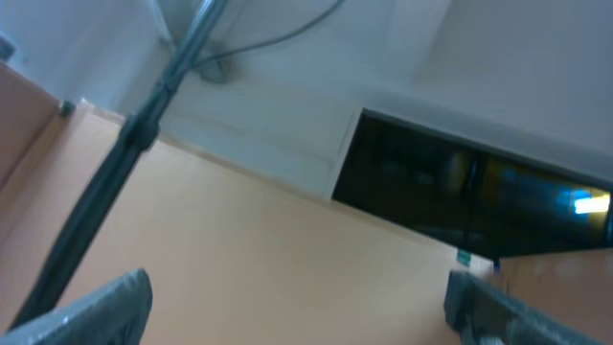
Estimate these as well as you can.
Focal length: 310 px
Give me the range from the camera to the spot at pixel column 111, row 134. A rough figure will do. Write numbers in words.
one hundred fourteen centimetres
For this image, is the camera closer to the spot at pixel column 485, row 31 or not, when compared with the spot at pixel column 419, row 131?
yes
The spot at pixel column 72, row 150 or the spot at pixel column 465, row 107: which one is farther away from the camera?
the spot at pixel column 465, row 107
